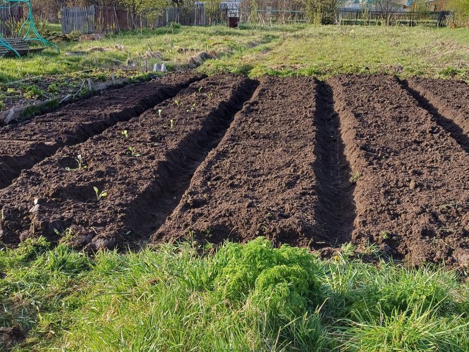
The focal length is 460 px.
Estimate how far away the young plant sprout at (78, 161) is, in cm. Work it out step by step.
Edges: (65, 168), (86, 165)
True span ~ 29.9 cm
Span in the image = sqrt((86 - 65)**2 + (168 - 165)**2) = 21 px
Distance from the camera = focal length * true span / span in the image = 460 * 29.9 / 21 = 655.0 cm
